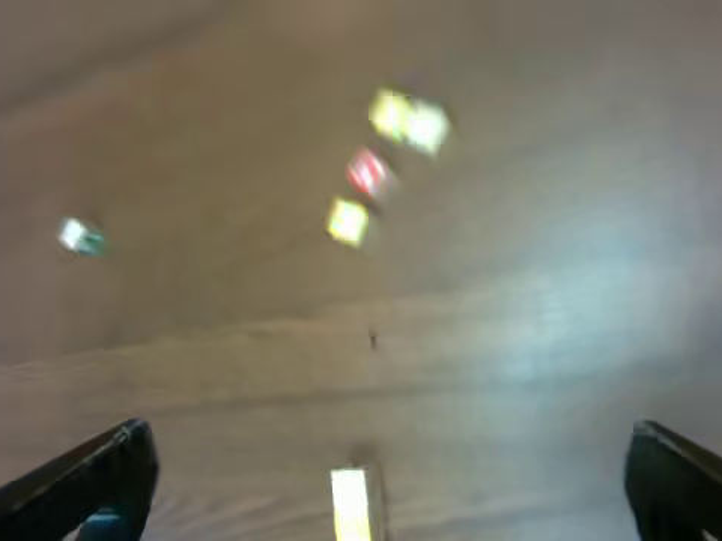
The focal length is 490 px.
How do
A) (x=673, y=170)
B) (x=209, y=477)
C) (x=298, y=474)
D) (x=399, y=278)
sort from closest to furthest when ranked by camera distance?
(x=673, y=170) → (x=399, y=278) → (x=298, y=474) → (x=209, y=477)

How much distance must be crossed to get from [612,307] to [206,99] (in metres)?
0.436

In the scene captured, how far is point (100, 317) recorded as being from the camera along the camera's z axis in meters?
0.561

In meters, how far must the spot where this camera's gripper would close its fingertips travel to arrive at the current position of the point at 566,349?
0.286

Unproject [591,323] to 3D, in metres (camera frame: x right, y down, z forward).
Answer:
(0.164, 0.038, 0.336)

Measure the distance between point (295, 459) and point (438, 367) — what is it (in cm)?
15.7

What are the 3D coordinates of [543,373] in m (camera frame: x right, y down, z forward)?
(0.133, 0.075, 0.347)

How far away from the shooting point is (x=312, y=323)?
43.8 cm

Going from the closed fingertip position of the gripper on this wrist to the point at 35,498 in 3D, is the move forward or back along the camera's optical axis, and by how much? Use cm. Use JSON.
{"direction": "back", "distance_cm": 2.8}

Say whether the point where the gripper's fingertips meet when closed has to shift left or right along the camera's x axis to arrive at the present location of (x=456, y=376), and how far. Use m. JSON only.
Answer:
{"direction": "right", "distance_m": 0.069}

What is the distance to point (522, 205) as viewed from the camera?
36.4 cm

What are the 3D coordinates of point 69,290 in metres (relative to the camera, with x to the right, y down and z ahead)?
(-0.340, 0.024, 0.588)

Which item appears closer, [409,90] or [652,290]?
[652,290]

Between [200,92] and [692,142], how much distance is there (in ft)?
1.493

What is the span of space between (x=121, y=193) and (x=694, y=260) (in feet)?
1.834

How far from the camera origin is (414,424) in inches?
15.28

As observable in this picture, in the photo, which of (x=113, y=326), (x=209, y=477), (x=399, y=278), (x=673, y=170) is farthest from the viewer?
(x=113, y=326)

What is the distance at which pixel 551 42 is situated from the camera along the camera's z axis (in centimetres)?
36.4

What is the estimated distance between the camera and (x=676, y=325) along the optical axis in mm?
313

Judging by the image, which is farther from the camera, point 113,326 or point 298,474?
point 113,326

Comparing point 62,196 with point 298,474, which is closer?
point 298,474

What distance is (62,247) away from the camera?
602mm

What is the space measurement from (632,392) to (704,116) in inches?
7.64

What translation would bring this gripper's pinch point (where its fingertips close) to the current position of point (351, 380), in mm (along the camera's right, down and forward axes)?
(-13, 59, 321)

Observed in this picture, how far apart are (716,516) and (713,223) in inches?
12.15

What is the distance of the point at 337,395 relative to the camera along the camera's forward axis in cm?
42.1

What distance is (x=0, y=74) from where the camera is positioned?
69.2 centimetres
